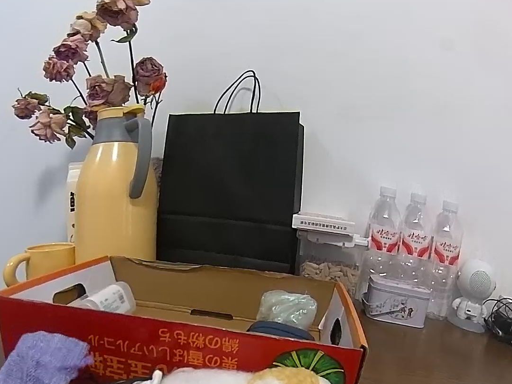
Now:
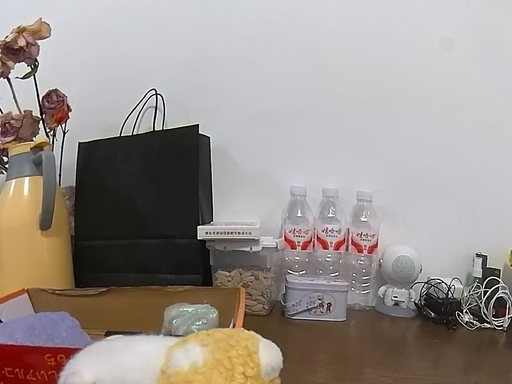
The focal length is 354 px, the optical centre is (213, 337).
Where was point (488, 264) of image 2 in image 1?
out of view
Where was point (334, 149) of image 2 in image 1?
[424, 155]
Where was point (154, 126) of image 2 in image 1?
[248, 108]
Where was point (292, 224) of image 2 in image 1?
[379, 225]
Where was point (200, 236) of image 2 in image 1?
[295, 224]
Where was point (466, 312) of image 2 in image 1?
out of view
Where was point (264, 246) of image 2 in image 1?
[357, 243]
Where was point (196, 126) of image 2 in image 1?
[296, 114]
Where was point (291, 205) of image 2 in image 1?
[379, 205]
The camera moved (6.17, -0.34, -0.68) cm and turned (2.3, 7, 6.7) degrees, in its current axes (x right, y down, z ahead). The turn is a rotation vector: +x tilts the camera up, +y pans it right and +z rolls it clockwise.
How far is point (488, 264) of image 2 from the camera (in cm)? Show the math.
Same point in image 1: out of view, so can't triangulate
Depth by eye ~ 59.2 cm
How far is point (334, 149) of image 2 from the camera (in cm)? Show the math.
Same point in image 1: (424, 155)
Lens distortion: too large to triangulate
Depth by eye ~ 59.2 cm
